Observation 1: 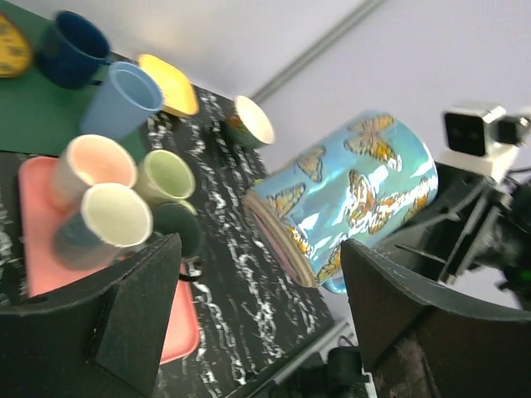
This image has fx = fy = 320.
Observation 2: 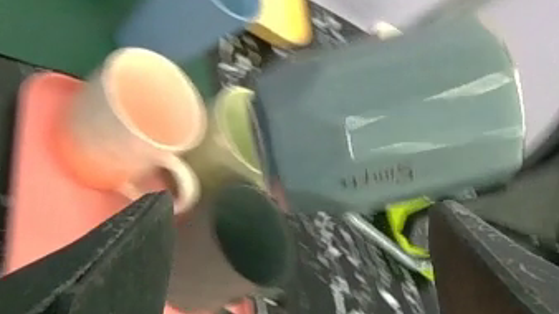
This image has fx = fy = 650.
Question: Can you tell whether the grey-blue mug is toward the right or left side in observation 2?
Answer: right

